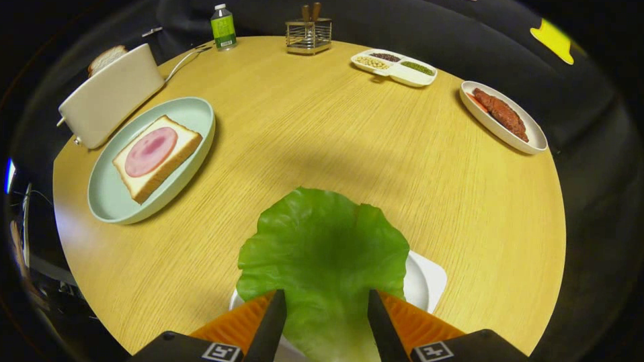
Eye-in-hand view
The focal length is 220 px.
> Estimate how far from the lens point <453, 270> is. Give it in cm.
The camera is 16.0 cm from point <453, 270>.
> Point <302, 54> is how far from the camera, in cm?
Around 41.8 cm.
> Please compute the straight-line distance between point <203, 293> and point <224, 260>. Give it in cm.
Somewhere around 4.2 cm.
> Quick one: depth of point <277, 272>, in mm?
134 mm, roughly.
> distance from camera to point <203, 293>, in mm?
Roughly 152 mm from the viewpoint.
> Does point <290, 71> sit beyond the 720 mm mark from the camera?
Nope.
